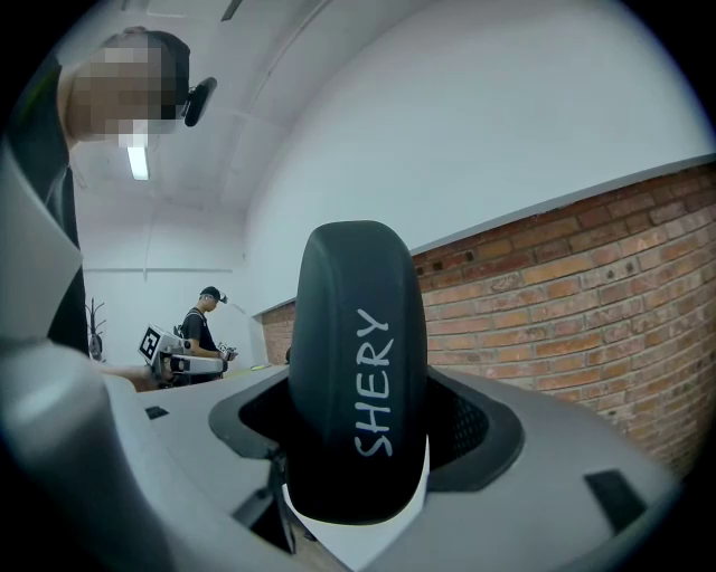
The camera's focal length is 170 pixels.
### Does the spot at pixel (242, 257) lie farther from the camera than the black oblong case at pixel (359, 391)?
Yes.

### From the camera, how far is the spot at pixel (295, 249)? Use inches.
43.3 in.

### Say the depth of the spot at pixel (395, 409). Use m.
0.060 m.

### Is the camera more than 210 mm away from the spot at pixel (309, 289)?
No.

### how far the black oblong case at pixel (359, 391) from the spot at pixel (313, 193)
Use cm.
111.0 cm.

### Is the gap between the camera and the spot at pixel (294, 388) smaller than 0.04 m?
No.

